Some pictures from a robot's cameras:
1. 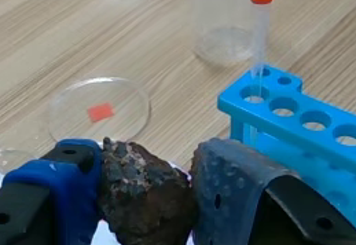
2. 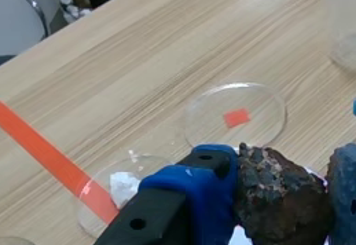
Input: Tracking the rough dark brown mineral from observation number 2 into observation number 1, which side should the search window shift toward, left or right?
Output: left
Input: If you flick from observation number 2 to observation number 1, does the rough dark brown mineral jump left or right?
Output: left
